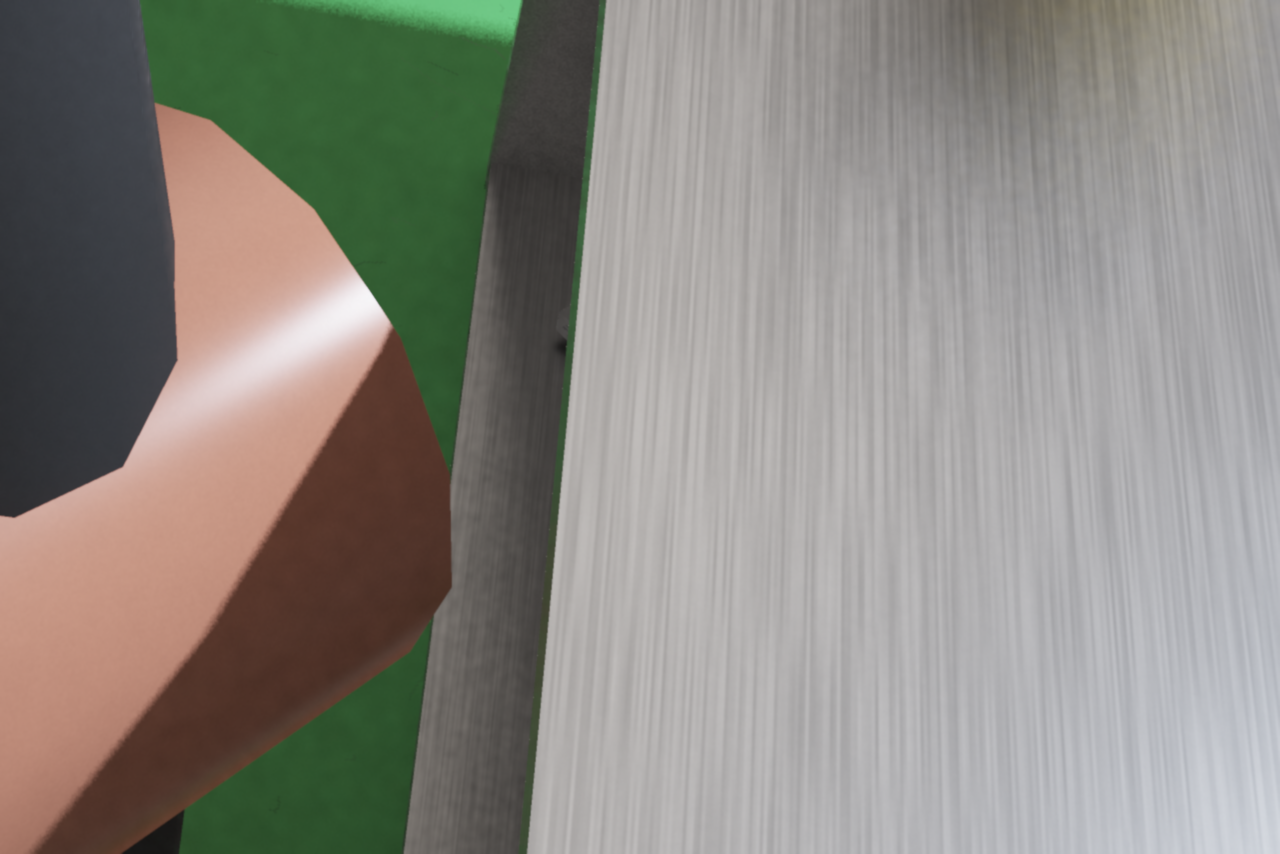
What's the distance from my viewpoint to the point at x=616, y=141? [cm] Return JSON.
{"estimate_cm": 41.7}

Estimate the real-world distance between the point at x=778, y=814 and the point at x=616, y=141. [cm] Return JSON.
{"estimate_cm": 11.4}

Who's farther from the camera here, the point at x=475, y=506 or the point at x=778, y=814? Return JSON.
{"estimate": "point at x=475, y=506"}

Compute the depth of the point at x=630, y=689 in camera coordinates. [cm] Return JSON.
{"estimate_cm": 35.3}

